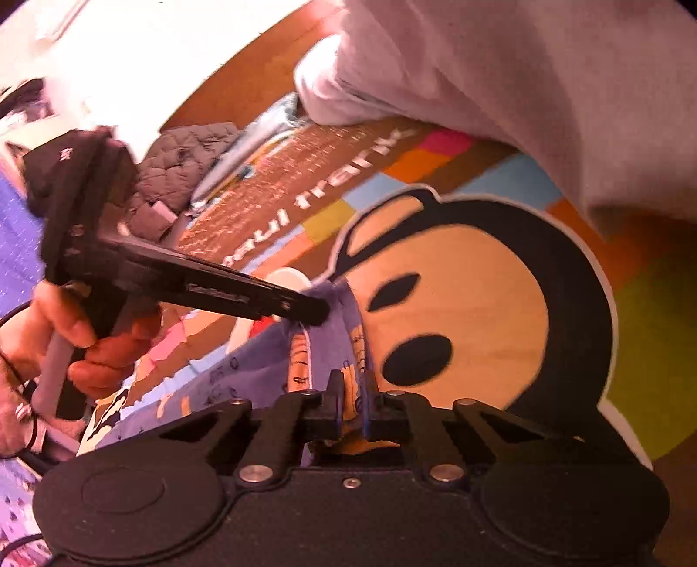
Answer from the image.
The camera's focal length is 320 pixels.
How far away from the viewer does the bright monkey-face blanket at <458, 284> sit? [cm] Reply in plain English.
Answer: The estimated depth of the bright monkey-face blanket at <458, 284> from the camera is 20.1 cm.
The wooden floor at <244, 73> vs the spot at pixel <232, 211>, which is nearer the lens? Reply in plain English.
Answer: Measured from the camera, the closer of the wooden floor at <244, 73> and the spot at pixel <232, 211> is the spot at pixel <232, 211>.
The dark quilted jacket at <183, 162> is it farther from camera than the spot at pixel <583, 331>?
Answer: Yep.
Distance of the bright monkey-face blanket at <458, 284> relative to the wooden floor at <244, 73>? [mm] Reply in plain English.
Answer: Between the wooden floor at <244, 73> and the bright monkey-face blanket at <458, 284>, the distance is 1769 mm.
